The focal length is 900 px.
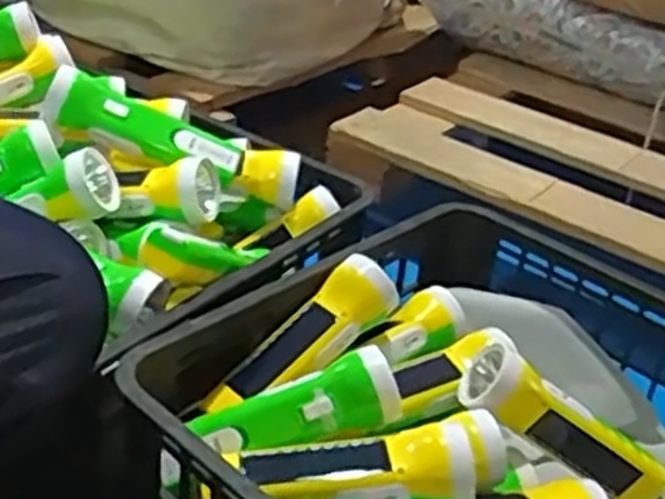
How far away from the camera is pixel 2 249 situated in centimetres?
45.8

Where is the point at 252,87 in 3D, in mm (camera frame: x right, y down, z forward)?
(-90, -181, 996)

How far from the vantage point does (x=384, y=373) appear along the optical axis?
2.016 feet

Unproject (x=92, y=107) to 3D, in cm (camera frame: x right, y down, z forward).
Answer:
(-19.8, -11.7, 73.4)

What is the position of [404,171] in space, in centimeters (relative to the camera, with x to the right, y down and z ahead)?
(7.6, -8.5, 96.7)

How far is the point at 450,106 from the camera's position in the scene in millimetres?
1092

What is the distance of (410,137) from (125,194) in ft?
1.285

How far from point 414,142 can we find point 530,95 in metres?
0.246

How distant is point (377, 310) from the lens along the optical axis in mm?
673

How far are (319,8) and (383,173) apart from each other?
20.6cm

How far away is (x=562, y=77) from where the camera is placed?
1153mm

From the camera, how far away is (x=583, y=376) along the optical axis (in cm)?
75.3

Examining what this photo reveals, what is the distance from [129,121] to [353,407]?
12.14 inches

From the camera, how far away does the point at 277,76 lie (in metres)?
0.991

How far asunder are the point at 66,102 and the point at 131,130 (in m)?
0.057

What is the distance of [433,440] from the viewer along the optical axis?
22.57 inches

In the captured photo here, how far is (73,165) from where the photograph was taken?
0.673 meters

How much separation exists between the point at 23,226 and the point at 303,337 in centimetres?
25.3
